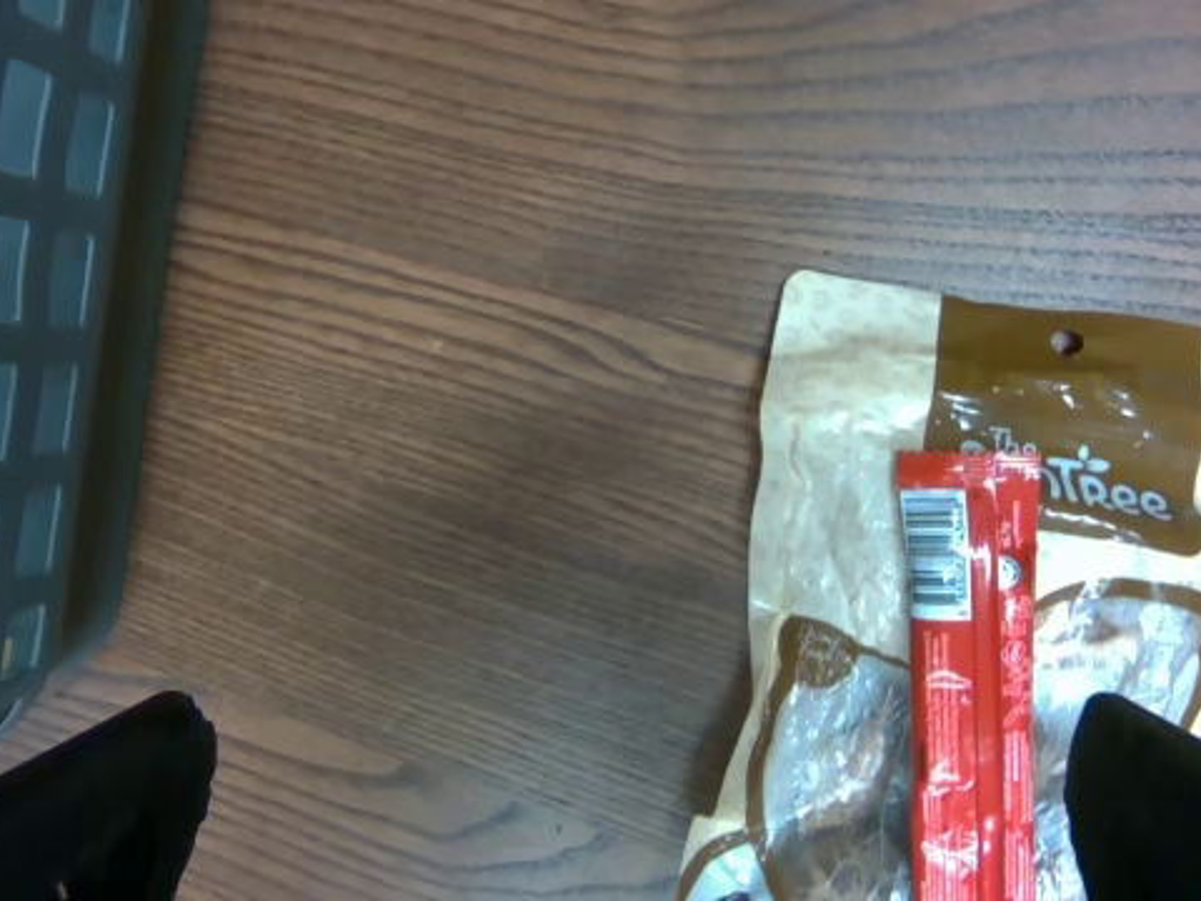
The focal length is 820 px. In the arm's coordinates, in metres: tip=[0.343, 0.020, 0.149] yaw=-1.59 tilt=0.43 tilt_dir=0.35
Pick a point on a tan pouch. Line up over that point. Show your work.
Tan pouch: pixel (1192, 424)
Spot straight below the gripper: (707, 534)
Offset right in the picture ~ 0.127 m
Offset up in the picture ~ 0.035 m
Picture right, in the arm's axes = (cos(yaw), sin(yaw)) = (cos(-1.59), sin(-1.59)) = (-0.019, -1.000)
Picture up, in the arm's axes = (-sin(yaw), cos(yaw)) = (1.000, -0.019)
Move = offset right * picture right + offset up * picture up = 0.127 * (-0.019, -1.000) + 0.035 * (1.000, -0.019) = (0.033, -0.128) m
Goal = tip + move = (0.343, 0.020) + (0.033, -0.128) = (0.376, -0.108) m
Distance to move = sqrt(0.033**2 + (-0.128)**2) = 0.132 m
Lined up before the move (within 0.02 m)? 0.132 >= 0.02, so no
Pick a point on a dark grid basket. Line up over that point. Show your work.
Dark grid basket: pixel (3, 101)
Spot straight below the gripper: (707, 534)
Offset right in the picture ~ -0.157 m
Offset up in the picture ~ 0.108 m
Picture right, in the arm's axes = (cos(yaw), sin(yaw)) = (cos(-1.59), sin(-1.59)) = (-0.019, -1.000)
Picture up, in the arm's axes = (-sin(yaw), cos(yaw)) = (1.000, -0.019)
Move = offset right * picture right + offset up * picture up = -0.157 * (-0.019, -1.000) + 0.108 * (1.000, -0.019) = (0.111, 0.155) m
Goal = tip + move = (0.343, 0.020) + (0.111, 0.155) = (0.454, 0.175) m
Distance to move = sqrt(0.111**2 + 0.155**2) = 0.191 m
Lined up before the move (within 0.02 m)? 0.191 >= 0.02, so no
